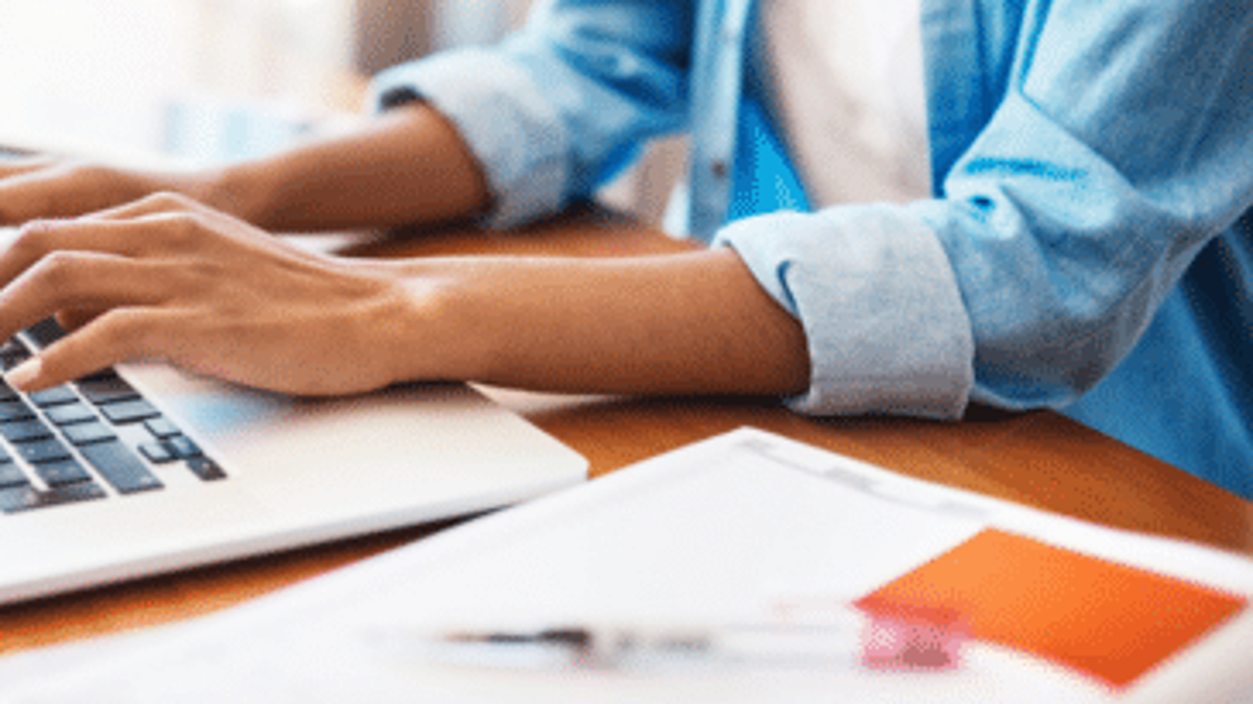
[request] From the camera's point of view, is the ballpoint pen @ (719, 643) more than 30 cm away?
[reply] yes
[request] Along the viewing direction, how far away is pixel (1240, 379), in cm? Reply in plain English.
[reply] That's 104.6 cm.
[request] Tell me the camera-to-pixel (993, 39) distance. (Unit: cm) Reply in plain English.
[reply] That's 102.4 cm.
